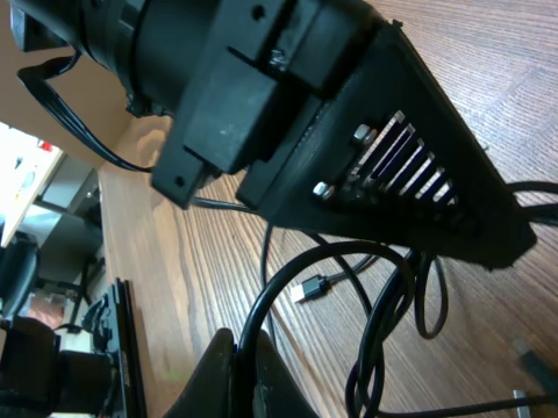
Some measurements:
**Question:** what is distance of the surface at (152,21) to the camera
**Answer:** About 4.2 inches.

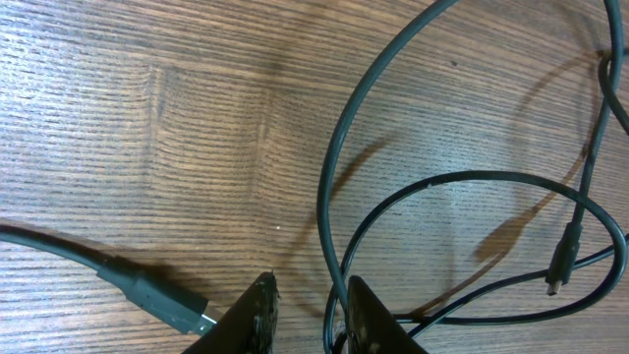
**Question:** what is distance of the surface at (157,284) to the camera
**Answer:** About 4.2 inches.

